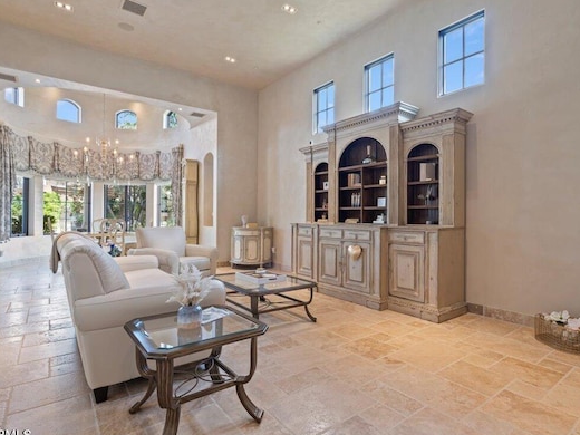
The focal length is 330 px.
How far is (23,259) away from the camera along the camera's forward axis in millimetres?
8222

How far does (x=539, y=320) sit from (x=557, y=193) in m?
1.28

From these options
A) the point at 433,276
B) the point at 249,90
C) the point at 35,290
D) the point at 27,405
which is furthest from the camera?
the point at 249,90

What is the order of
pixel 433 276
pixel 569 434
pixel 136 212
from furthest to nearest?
1. pixel 136 212
2. pixel 433 276
3. pixel 569 434

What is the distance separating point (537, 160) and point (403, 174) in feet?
4.71

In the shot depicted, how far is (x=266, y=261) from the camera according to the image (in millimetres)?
7155

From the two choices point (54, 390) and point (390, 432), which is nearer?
point (390, 432)

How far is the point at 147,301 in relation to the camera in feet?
7.49

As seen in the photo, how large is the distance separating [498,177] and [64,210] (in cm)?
1080

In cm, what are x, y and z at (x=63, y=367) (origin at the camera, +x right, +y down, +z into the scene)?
(-174, 116, 266)

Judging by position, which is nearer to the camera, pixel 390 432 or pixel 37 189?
pixel 390 432

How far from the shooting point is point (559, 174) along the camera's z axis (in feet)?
10.4

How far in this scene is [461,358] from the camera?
269 cm

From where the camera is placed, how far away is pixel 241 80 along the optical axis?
24.2ft

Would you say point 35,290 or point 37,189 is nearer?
point 35,290

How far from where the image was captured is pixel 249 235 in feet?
23.0

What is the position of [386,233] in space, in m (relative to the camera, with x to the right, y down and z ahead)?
(1.24, 0.21, 4.17)

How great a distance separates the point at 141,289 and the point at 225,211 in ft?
16.9

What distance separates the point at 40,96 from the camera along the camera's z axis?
30.0ft

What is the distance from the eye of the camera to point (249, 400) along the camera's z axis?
1969 millimetres

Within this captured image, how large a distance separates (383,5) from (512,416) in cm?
502

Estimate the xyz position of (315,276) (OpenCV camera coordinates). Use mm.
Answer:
(401, 909, 5140)

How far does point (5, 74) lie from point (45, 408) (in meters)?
5.81
